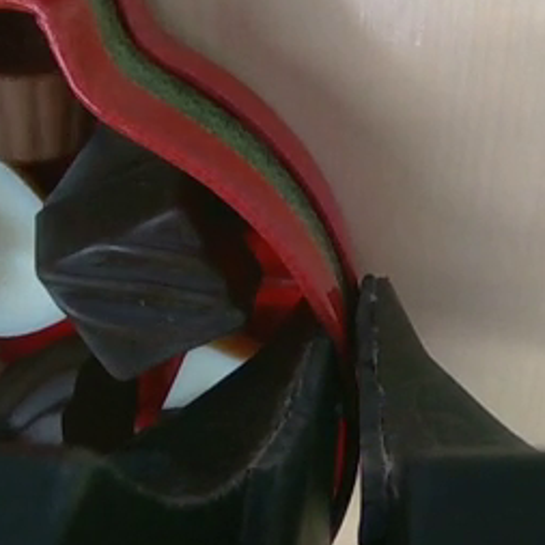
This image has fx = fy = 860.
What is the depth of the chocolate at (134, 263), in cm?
12.2
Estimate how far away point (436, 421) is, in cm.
8.6
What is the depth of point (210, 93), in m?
0.127
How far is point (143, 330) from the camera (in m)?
0.122
